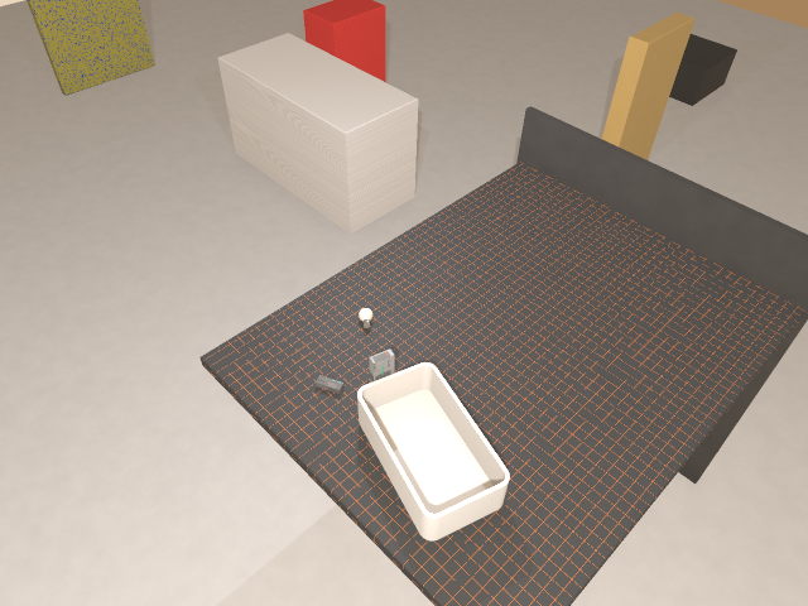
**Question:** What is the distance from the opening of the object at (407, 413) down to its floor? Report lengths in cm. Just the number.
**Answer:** 7

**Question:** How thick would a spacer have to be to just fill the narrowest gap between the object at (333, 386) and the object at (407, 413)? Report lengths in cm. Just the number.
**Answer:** 6

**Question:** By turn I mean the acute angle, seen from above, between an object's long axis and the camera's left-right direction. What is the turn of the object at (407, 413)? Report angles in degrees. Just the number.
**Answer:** 63

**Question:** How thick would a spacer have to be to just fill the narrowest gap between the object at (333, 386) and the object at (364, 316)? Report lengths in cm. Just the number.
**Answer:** 15

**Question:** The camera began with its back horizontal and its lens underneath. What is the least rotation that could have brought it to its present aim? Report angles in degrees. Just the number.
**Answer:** 45

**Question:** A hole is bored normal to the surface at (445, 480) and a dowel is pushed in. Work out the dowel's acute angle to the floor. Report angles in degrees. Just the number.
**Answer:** 90

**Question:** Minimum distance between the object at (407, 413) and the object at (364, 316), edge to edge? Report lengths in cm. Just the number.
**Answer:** 18

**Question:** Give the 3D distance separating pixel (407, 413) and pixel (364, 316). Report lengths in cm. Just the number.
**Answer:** 25

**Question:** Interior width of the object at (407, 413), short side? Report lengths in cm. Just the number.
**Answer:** 14

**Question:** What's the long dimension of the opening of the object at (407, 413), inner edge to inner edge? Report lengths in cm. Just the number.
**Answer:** 26

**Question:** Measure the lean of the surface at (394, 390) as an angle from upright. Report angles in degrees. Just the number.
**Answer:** 0

